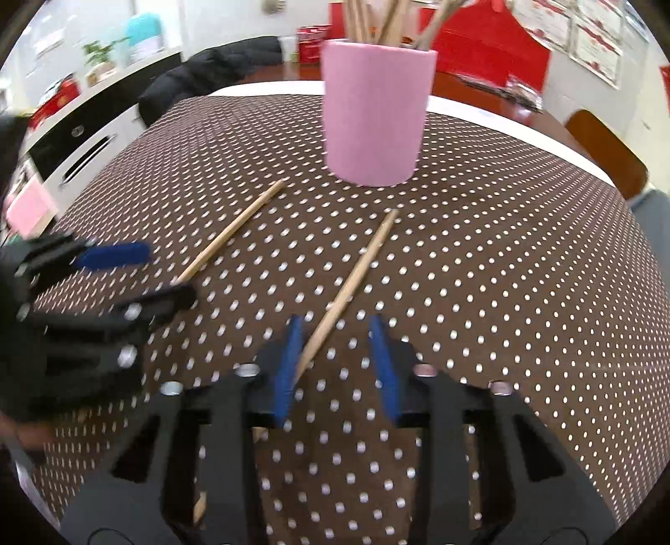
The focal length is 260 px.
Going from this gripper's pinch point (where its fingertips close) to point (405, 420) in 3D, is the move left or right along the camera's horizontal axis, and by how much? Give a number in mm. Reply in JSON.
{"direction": "right", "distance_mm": 19}

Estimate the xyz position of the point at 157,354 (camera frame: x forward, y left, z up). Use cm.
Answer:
(11.7, 10.4, -5.6)

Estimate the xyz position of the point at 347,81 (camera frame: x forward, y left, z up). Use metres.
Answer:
(0.140, -0.007, 0.116)

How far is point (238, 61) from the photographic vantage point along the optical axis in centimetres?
51.1

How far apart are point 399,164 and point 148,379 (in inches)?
8.94

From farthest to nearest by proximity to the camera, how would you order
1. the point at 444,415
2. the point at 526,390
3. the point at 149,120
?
1. the point at 149,120
2. the point at 526,390
3. the point at 444,415

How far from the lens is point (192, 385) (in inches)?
4.27

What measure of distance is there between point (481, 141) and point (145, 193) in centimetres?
38.6

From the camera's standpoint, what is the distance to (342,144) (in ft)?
0.602

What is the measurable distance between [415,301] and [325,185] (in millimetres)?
116

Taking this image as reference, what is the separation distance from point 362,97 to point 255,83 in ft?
1.311

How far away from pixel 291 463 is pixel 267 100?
42.7cm

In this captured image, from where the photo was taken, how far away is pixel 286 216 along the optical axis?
17.8cm

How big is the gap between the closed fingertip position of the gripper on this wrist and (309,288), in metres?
0.030

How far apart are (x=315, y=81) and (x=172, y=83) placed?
34.5 centimetres

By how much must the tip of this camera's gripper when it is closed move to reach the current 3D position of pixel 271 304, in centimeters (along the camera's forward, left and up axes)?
(0.9, 3.7, 1.1)

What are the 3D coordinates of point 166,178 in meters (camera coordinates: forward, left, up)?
(0.217, 0.176, 0.083)

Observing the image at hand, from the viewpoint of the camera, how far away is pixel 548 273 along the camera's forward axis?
0.145m

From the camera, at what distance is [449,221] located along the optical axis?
0.573ft

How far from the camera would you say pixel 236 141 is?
0.835 feet

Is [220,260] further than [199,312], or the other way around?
[220,260]

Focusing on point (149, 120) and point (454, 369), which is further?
point (149, 120)

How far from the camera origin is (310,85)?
0.377 meters

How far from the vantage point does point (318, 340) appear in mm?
123

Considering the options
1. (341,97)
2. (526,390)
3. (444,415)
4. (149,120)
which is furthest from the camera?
(149,120)

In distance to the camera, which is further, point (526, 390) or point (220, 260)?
point (220, 260)

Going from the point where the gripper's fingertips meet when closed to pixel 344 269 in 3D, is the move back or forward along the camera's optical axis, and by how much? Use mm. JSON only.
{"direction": "forward", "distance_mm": 22}
